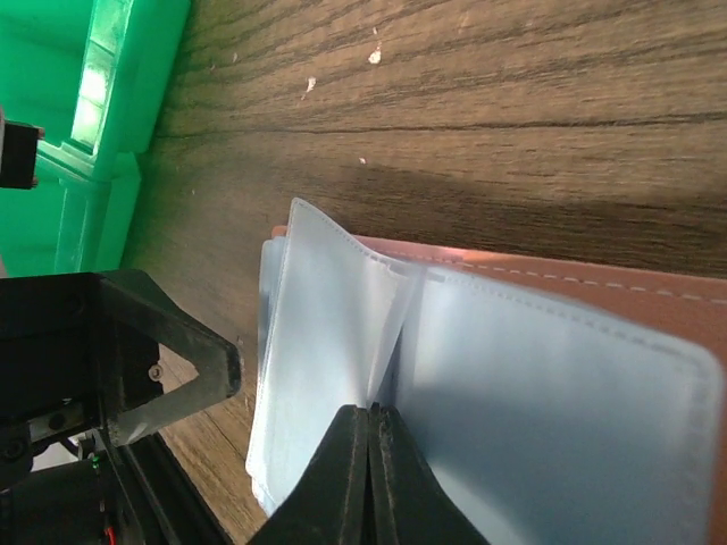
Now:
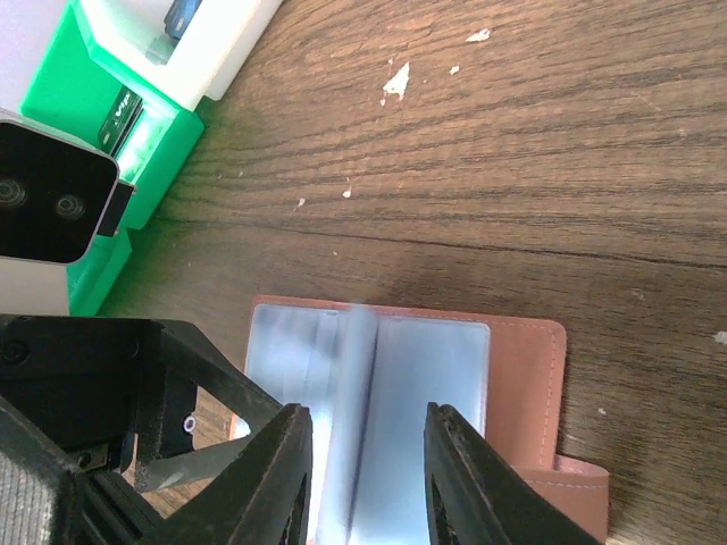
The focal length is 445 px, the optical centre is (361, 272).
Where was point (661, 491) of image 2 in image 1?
out of view
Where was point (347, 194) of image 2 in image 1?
[375, 58]
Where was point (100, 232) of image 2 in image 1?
moved
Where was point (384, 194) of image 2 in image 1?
[436, 45]
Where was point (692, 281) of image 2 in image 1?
out of view
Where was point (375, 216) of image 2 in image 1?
[422, 88]
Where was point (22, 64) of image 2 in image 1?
out of view
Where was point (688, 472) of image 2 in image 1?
out of view
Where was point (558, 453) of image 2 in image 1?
out of view
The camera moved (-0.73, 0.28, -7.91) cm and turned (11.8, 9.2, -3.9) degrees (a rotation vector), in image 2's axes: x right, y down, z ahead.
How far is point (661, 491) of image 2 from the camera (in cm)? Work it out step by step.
Same point in image 1: out of view, so can't triangulate
Estimated depth ≈ 11.9 cm
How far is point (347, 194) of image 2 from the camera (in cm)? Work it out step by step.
Same point in image 1: (375, 58)
Lens distortion: small
Corrected for the turn = (375, 58) rotated by (-11.8, -9.2, 3.9) degrees = (315, 160)
Disparity in y = 160 - 194 = -34 px
Pixels from centre = 160 - 272 = -112 px
Depth = (focal length · move down - pixels from centre · move ahead) / disparity = (445 · 0.28 - (-112) · (-7.91)) / (-34) = (124.6 - 885.92) / (-34) = -761.32 / (-34) = 22.4 cm
